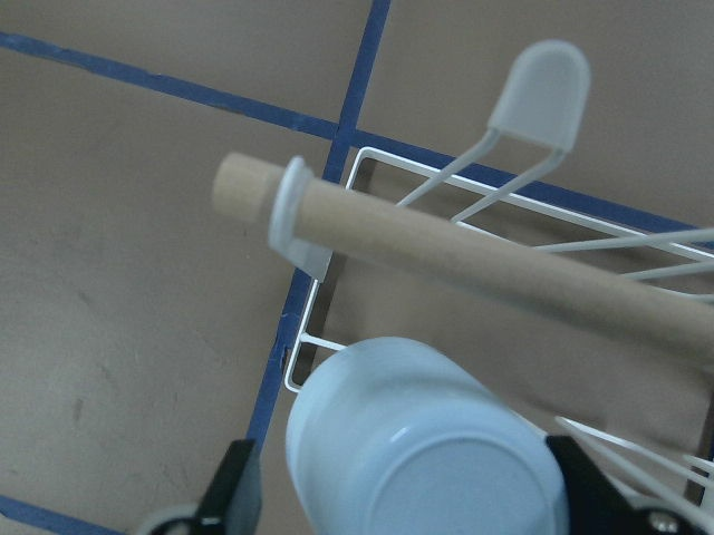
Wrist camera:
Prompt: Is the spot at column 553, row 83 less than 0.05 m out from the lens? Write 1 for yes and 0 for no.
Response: 0

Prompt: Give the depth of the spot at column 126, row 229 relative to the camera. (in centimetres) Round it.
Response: 28

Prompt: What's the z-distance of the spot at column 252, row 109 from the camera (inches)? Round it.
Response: 11

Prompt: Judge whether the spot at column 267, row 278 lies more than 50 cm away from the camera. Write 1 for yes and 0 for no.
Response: 0

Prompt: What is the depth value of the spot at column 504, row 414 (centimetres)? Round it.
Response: 13

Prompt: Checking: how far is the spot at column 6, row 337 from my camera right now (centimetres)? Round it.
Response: 27

